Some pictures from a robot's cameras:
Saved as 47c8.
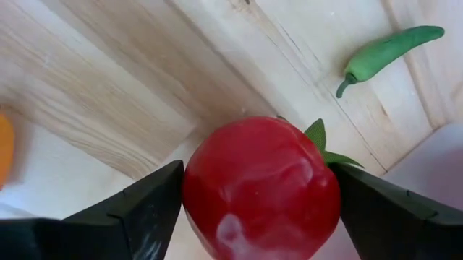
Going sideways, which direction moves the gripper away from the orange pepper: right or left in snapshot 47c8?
right
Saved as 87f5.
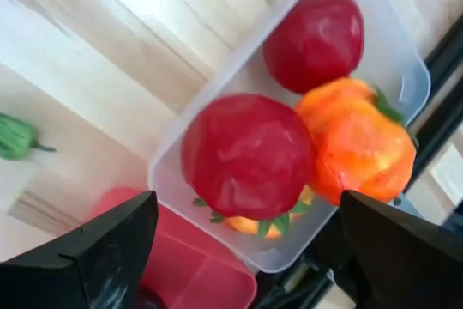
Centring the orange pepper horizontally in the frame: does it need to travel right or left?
left
